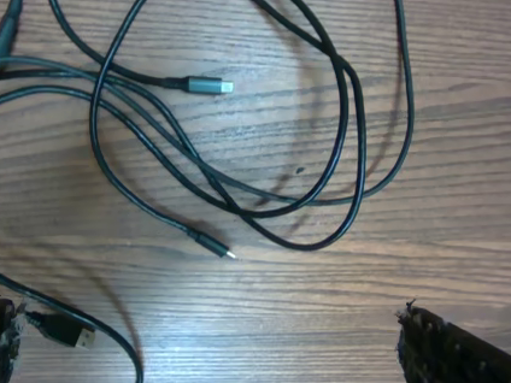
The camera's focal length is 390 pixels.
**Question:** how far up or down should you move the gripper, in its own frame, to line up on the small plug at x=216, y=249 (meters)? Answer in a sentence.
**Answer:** The up/down move of the end effector in its own frame that lines it up with the small plug at x=216, y=249 is 0.086m down.

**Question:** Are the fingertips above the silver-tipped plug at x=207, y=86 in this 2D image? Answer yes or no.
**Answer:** No.

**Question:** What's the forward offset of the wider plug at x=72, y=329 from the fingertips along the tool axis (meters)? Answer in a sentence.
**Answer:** In the pointing direction, the distance still to close between the jaws and the wider plug at x=72, y=329 is 0.126m.

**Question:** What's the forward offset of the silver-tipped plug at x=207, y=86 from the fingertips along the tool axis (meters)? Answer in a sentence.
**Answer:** In the pointing direction, the distance still to close between the jaws and the silver-tipped plug at x=207, y=86 is 0.179m.

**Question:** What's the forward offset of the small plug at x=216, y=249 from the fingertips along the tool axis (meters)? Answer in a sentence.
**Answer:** In the pointing direction, the distance still to close between the jaws and the small plug at x=216, y=249 is 0.152m.

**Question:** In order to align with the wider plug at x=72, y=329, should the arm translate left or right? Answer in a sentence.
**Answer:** To bring the tool in line with the wider plug at x=72, y=329, nudge it left.

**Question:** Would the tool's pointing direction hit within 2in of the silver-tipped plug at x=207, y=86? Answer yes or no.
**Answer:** yes

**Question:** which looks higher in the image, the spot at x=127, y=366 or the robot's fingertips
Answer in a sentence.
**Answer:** The robot's fingertips are higher in the image.

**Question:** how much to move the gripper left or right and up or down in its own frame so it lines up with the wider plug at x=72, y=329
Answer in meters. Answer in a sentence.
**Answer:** The in-plane displacement from the gripper axis to the wider plug at x=72, y=329 amounts to 0.097m to the left and 0.134m down.

